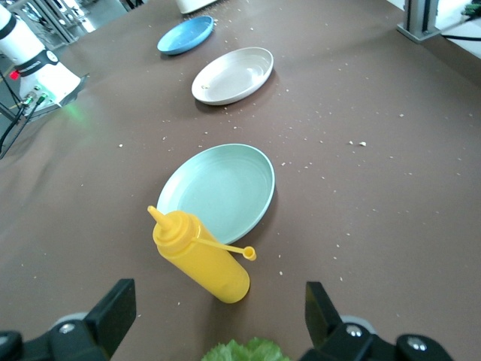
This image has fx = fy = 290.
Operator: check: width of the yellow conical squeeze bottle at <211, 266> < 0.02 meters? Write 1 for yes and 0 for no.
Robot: 0
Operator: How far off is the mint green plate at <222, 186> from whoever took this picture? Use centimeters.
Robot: Looks like 48.2 centimeters.
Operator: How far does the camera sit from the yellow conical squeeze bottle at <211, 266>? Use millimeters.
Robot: Approximately 289 millimeters.
